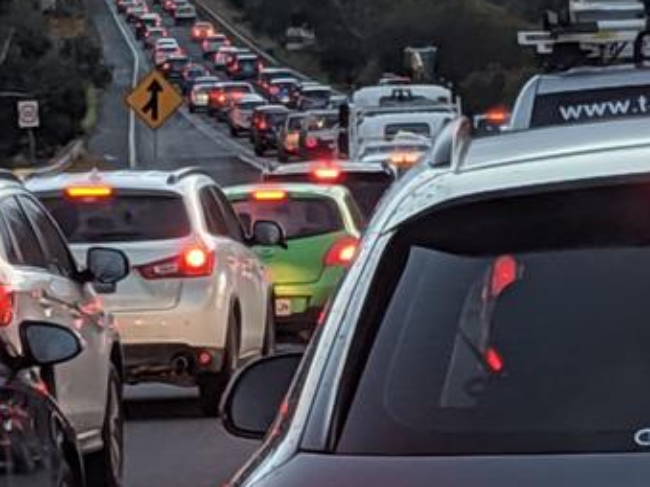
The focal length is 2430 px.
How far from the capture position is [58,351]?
9.14 meters

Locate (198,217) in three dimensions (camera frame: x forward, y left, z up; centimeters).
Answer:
(1754, 91, 19)

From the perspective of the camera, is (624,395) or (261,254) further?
(261,254)

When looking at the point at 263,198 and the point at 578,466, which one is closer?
the point at 578,466

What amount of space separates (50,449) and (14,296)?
316 cm

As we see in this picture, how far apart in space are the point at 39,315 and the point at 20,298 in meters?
0.27

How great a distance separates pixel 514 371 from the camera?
414 centimetres

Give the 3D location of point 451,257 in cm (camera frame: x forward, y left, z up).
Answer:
(423, -22, -2)

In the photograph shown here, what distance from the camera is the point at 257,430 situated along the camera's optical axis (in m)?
5.29

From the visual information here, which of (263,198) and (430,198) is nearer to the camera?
(430,198)

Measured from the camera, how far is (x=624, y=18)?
15.2 meters

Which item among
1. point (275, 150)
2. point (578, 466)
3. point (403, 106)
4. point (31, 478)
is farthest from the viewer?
point (275, 150)

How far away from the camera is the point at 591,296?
4.22m

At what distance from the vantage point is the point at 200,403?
725 inches

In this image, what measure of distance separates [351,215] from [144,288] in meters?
5.86

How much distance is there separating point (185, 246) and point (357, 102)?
77.5ft

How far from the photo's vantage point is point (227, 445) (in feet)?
52.0

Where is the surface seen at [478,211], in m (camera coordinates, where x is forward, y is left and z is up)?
(4.20, -0.26, 0.05)

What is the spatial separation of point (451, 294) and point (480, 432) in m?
0.37

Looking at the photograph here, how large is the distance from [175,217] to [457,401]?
13430 mm

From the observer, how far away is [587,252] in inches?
165

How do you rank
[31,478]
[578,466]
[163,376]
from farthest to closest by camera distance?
1. [163,376]
2. [31,478]
3. [578,466]

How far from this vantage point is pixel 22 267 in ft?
41.1
